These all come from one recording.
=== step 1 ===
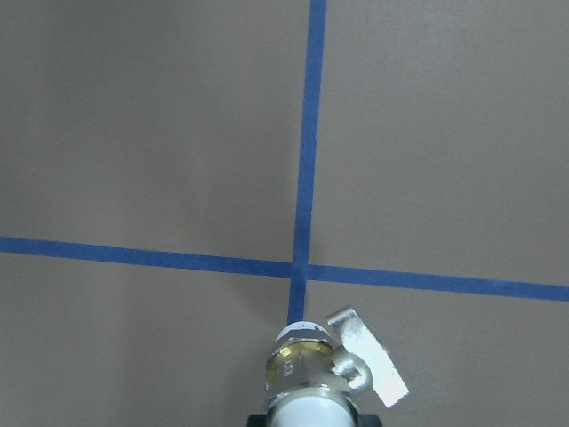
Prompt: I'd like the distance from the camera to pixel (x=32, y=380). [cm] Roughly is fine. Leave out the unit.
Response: 27

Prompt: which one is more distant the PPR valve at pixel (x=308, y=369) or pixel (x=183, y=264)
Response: pixel (x=183, y=264)

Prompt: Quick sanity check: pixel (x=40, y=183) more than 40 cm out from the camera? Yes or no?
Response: No

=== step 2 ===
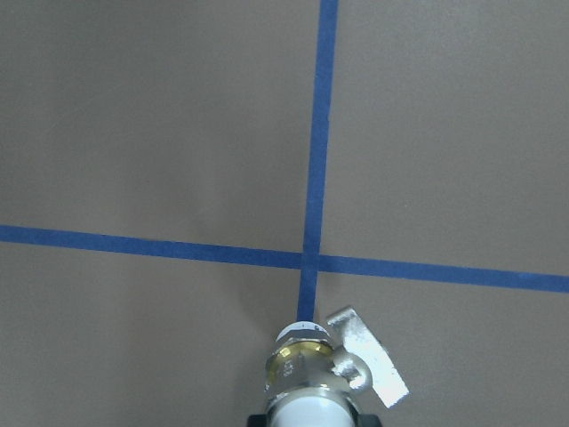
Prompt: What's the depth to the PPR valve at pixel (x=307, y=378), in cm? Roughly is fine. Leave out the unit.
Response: 17

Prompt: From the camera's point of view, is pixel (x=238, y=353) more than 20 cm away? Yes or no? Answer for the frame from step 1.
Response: Yes

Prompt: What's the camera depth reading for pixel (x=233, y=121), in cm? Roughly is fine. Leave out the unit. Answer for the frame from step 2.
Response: 24

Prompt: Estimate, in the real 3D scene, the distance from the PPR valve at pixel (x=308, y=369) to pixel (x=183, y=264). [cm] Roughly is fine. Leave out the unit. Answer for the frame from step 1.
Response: 12

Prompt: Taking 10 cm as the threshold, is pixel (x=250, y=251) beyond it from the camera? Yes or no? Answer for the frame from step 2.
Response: Yes

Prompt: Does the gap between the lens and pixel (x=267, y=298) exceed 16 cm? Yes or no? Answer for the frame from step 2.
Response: Yes

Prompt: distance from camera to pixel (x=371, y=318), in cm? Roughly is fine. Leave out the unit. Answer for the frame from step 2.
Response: 25

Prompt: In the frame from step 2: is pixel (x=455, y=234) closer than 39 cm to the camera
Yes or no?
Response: Yes

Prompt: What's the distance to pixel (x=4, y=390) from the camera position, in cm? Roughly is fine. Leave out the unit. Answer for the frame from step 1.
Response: 27

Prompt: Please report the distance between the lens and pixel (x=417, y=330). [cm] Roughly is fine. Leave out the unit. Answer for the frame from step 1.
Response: 26

